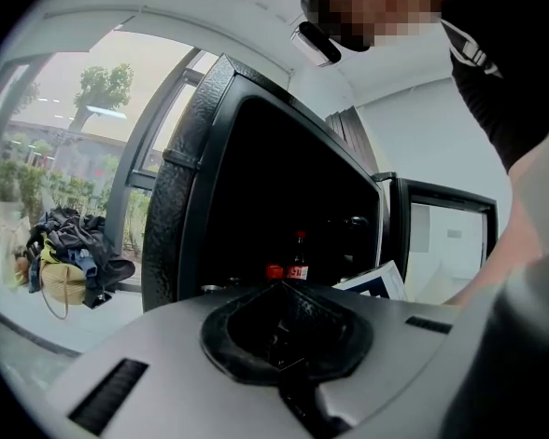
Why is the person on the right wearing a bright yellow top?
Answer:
They aren't; the top is black.
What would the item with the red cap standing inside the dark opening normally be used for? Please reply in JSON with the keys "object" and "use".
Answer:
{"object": "bottle", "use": "holding a drink"}
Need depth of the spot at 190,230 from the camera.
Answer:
7.9 cm
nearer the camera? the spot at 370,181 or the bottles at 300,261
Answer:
the spot at 370,181
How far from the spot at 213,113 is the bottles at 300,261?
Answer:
31.4 cm
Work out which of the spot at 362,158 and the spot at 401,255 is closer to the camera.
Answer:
the spot at 401,255
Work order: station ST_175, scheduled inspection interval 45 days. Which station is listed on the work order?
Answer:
ST_175
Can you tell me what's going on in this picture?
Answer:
A wide-angle view shows a person in a black top leaning over beside an open black cabinet-like box with a few items inside, in a bright room with large windows and a heap of clothes and bags on the left.
